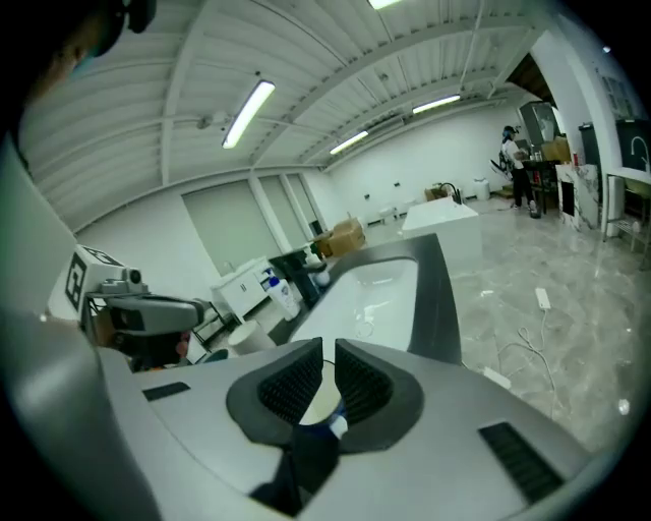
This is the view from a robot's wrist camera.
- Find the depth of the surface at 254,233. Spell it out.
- three hundred thirty-seven centimetres
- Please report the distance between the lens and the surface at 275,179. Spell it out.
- three hundred ninety-two centimetres
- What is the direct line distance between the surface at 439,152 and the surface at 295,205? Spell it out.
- four hundred fifty-four centimetres
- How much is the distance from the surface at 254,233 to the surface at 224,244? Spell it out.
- seventy-seven centimetres
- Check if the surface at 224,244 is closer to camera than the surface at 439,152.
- yes
